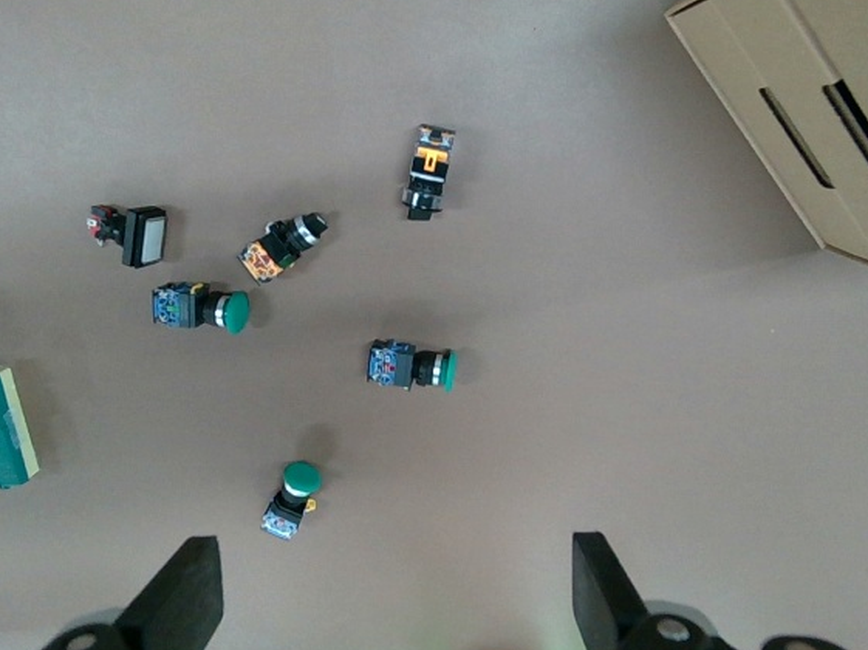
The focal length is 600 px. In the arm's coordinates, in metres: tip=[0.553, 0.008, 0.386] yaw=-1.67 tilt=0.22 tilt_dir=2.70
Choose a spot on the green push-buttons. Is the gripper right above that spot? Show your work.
Green push-buttons: at (200, 307)
Where the gripper would land: (453, 254)
Offset right in the image ≈ -0.226 m
Offset up in the image ≈ -0.044 m
Image right, in the arm's axes = (cos(yaw), sin(yaw)) = (cos(-1.67), sin(-1.67)) = (-0.099, -0.995)
Image up, in the arm's axes = (-sin(yaw), cos(yaw)) = (0.995, -0.099)
Move = offset right × image right + offset up × image up = -0.226 × (-0.099, -0.995) + (-0.044) × (0.995, -0.099) = (-0.021, 0.229) m
Goal = tip + move = (0.553, 0.008) + (-0.021, 0.229) = (0.532, 0.237) m
Length of the move = √((-0.021)² + 0.229²) = 0.230 m
Lined up (within 0.02 m)? 0.230 ≥ 0.02, so no
